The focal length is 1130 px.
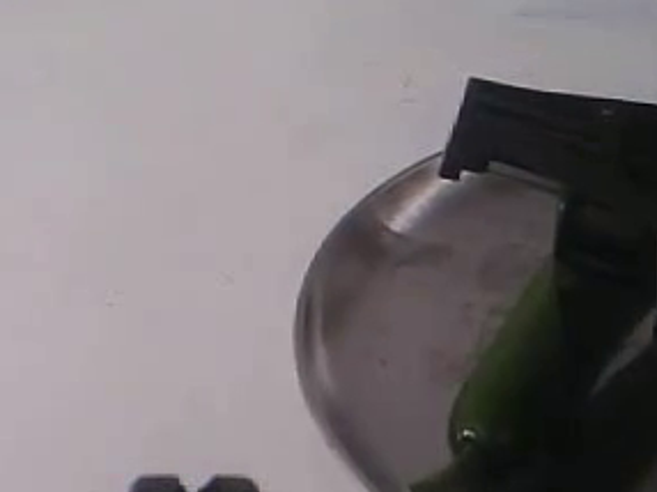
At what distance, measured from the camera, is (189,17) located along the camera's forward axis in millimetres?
602

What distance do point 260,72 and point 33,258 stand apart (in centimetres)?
16.7

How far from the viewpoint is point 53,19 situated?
0.620m

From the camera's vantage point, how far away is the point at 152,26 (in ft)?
1.957

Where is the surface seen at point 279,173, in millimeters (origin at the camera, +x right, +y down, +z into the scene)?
(-20, -30, 464)

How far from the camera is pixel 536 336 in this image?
1.022ft

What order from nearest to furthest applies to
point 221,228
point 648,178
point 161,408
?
point 648,178 → point 161,408 → point 221,228

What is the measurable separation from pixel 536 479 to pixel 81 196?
0.749 feet

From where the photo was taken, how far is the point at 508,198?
0.429 metres

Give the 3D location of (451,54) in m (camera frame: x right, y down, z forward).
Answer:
(0.056, -0.088, 0.536)

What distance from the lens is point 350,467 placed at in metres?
0.323

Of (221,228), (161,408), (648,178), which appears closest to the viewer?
(648,178)

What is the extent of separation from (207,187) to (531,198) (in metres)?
0.126

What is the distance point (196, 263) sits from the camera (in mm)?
414

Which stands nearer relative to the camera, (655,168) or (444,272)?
(655,168)

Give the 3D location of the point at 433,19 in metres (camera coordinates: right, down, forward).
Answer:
(0.050, -0.111, 0.568)

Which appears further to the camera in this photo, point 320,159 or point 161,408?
point 320,159

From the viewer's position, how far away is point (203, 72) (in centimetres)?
54.8

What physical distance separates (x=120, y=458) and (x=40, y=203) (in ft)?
0.529

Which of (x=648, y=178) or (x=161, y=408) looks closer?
(x=648, y=178)

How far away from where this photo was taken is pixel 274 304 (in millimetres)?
391

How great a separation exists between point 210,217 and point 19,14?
0.258 meters

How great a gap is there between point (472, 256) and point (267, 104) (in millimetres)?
150
